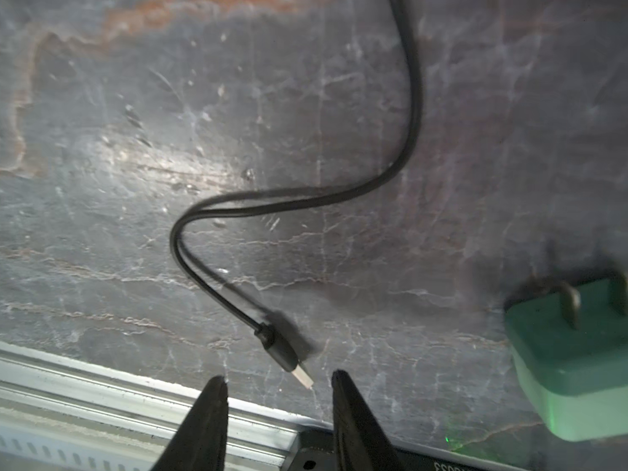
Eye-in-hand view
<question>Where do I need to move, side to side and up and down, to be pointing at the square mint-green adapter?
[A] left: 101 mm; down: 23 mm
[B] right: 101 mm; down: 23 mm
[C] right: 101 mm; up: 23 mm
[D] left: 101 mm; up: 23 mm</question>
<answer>[C]</answer>
